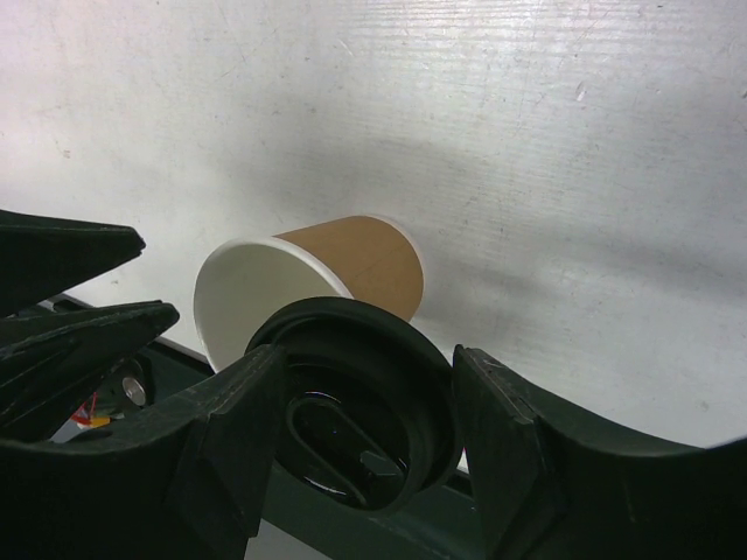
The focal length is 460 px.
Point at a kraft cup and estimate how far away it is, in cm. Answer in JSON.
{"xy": [358, 257], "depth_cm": 18.8}
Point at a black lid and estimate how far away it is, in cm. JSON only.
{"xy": [369, 436], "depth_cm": 14.5}
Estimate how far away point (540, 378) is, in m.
0.234
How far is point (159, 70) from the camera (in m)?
0.282
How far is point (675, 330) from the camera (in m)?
0.197
